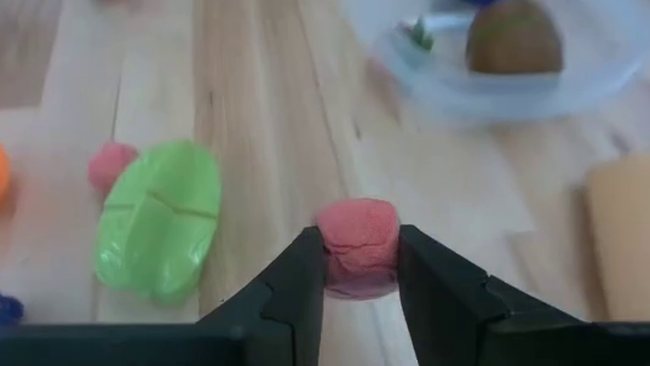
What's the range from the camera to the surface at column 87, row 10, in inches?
Approx. 10.5 in.
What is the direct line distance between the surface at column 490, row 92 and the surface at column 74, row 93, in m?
Approx. 0.233 m.
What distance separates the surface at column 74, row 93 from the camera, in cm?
Approx. 22.9 cm.
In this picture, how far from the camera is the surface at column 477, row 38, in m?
Approx. 0.225 m.
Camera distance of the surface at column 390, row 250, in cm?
Approx. 10.1 cm.
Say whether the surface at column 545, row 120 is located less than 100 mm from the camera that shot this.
No.
